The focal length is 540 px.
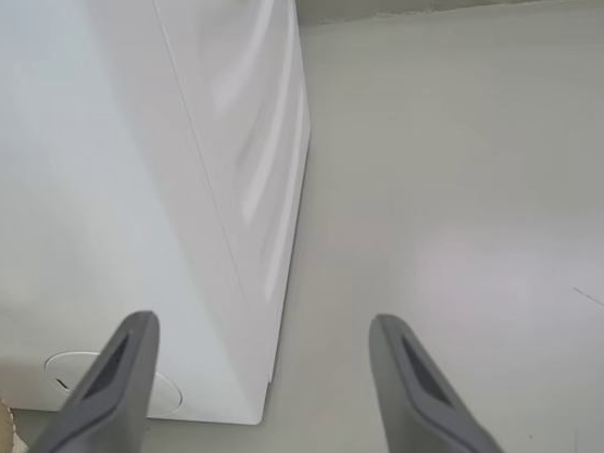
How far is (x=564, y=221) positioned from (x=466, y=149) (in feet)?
0.48

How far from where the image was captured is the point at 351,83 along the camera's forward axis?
79.6 cm

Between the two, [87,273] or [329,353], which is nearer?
[87,273]

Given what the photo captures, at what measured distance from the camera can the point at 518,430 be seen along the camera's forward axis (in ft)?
1.35

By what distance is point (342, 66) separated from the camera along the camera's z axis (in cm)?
83.3

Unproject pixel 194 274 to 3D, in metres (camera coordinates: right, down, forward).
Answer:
(-0.057, 0.026, 0.285)

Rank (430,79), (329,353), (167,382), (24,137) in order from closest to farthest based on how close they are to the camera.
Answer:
1. (24,137)
2. (167,382)
3. (329,353)
4. (430,79)

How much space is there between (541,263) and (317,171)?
0.27 m

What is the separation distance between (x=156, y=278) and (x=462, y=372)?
0.28 meters

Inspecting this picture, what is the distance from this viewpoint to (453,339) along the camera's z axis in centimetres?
47.6

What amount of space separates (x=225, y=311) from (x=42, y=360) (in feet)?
0.50

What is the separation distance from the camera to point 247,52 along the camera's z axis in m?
0.38

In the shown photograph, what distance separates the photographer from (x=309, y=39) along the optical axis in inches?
35.84

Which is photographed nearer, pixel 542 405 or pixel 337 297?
pixel 542 405

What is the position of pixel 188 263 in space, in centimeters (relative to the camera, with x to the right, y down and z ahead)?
(-5.9, 1.9, 27.7)

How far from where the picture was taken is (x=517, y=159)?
63.1 cm

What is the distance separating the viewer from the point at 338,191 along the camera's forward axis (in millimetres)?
633

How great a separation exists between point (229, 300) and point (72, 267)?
0.323 ft

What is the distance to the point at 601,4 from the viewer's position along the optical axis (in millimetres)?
850

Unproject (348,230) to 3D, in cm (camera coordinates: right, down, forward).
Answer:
(4.9, 0.5, 58.6)

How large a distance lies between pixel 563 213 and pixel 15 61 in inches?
20.47

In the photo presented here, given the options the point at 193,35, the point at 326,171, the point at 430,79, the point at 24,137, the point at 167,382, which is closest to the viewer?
the point at 24,137

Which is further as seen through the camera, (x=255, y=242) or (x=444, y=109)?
(x=444, y=109)
